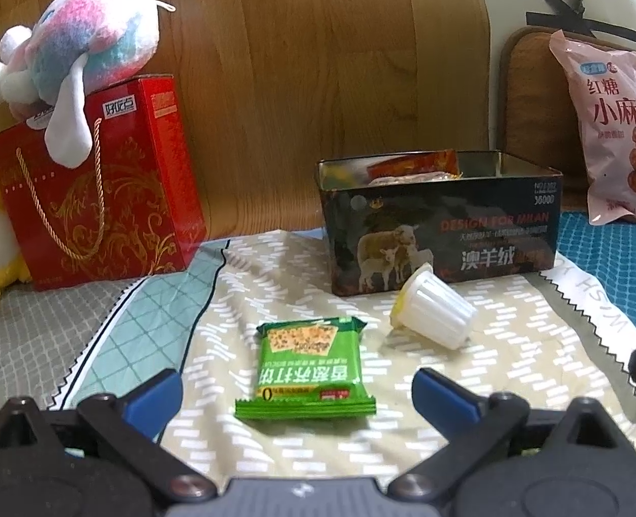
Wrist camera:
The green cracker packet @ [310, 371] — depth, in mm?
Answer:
The green cracker packet @ [310, 371] sits about 198 mm away.
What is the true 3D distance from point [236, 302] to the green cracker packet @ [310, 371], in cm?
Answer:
Estimated: 11.3 cm.
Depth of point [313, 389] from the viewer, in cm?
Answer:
Close to 18.9 cm.
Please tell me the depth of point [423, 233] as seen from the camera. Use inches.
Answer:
10.8 in or so.
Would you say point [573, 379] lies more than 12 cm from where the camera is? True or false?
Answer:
true
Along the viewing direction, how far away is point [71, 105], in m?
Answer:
The depth is 0.242 m.
